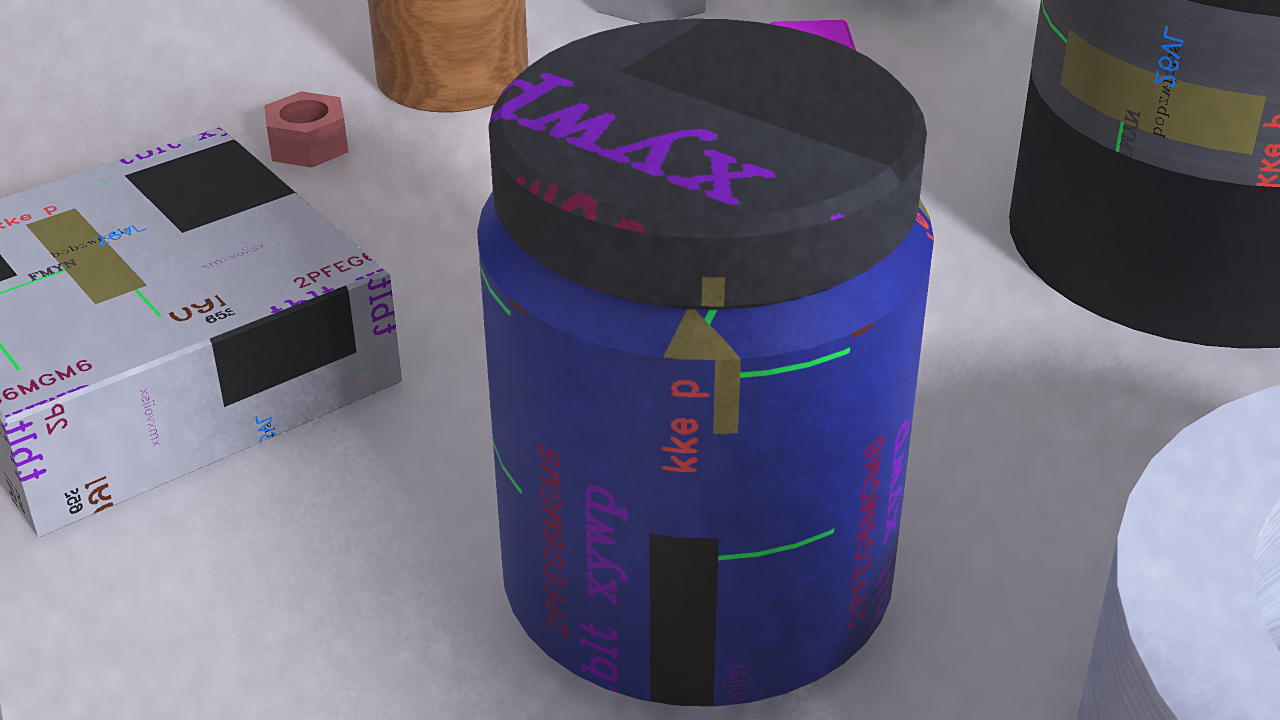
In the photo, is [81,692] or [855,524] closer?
[855,524]

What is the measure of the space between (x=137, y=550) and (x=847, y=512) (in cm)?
13.6

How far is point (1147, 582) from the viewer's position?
0.767 feet

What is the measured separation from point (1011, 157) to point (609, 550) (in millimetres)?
211

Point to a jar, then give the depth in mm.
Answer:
(703, 352), 229 mm

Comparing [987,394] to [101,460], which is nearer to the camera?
[101,460]

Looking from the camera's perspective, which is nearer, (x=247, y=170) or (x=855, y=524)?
(x=855, y=524)

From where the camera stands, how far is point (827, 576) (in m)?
0.261

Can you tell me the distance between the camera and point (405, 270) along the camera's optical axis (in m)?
0.384

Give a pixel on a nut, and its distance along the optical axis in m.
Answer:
(306, 129), 0.416 m

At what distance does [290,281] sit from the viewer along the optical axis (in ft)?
1.081

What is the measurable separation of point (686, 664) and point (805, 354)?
62 mm

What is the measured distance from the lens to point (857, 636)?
0.278 m

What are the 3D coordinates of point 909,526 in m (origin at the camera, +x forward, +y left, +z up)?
(0.314, -0.051, -0.031)

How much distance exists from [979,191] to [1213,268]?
0.248 feet

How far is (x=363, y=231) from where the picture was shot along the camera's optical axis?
1.303ft

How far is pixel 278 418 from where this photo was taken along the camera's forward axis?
0.333 metres

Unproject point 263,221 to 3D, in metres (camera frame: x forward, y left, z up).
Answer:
(0.347, 0.078, 0.029)

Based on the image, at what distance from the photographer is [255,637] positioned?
11.49 inches
